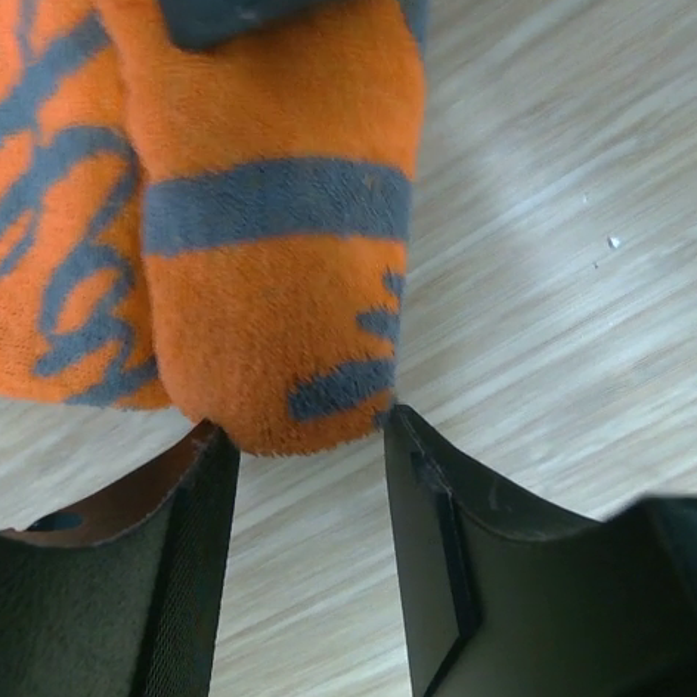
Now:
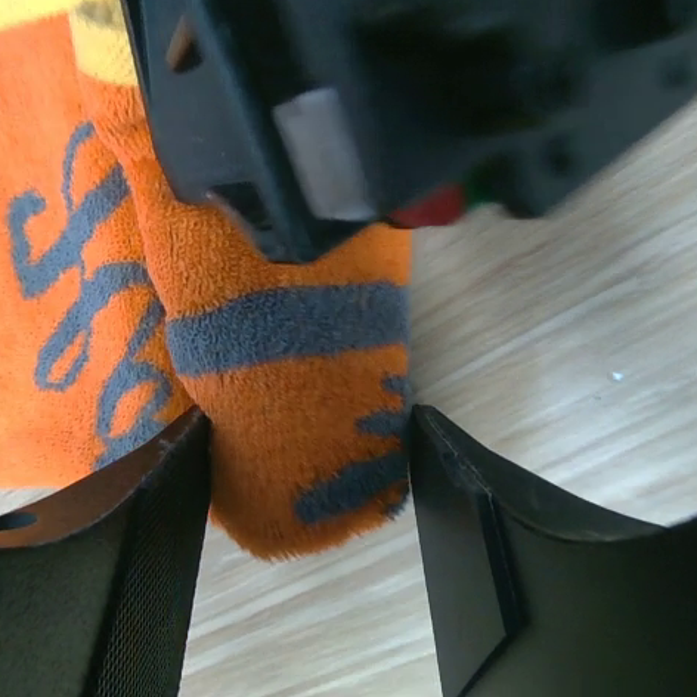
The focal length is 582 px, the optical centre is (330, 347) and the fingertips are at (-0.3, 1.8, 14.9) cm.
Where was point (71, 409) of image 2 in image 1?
[8, 302]
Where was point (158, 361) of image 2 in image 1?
[124, 246]
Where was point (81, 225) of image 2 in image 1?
[41, 80]
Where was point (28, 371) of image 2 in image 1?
out of view
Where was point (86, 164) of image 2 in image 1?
[54, 5]
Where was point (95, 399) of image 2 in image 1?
[40, 290]
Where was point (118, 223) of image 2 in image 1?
[92, 80]
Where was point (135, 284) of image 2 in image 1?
[105, 153]
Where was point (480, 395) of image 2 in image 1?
[483, 267]
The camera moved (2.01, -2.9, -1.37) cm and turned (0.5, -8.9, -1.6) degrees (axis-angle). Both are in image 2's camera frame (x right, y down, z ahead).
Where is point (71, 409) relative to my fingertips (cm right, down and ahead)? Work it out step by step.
Same point in image 1: (8, 302)
Lens distortion: small
With the camera's turn undone = (8, 302) rotated by (-0.5, 8.9, 1.6) degrees = (119, 303)
Disparity in y = 303 − 409 = -106 px
Pixels from centre = 303 − 347 = -44 px
Depth = (focal length × move down − pixels from centre × move ahead) ÷ disparity = (582 × (-2.9) − (-44) × (-1.37)) ÷ (-106) = (-1687.8 − 60.28) ÷ (-106) = -1748.08 ÷ (-106) = 16.5 cm
Right of the camera = (x − centre x) × depth ÷ focal length = (71 − 330) × 16.5 ÷ 582 = -7.3 cm
Down from the camera = (y − centre y) × depth ÷ focal length = (409 − 347) × 16.5 ÷ 582 = 1.8 cm
From the fingertips = (right, down, depth) − fingertips = (-7.3, 1.8, 16.5) − (-0.3, 1.8, 14.9) = (-7.0, 0.0, 1.6) cm
Between the fingers? no
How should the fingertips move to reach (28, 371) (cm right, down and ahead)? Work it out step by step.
Same point in image 1: out of view, so can't triangulate
Depth by eye ≈ 15.8 cm
Right of the camera = (x − centre x) × depth ÷ focal length = (28 − 330) × 15.8 ÷ 582 = -8.2 cm
Down from the camera = (y − centre y) × depth ÷ focal length = (371 − 347) × 15.8 ÷ 582 = 0.7 cm
From the fingertips = (right, down, depth) − fingertips = (-8.2, 0.7, 15.8) − (-0.3, 1.8, 14.9) = (-7.9, -1.1, 0.9) cm
Between the fingers? no
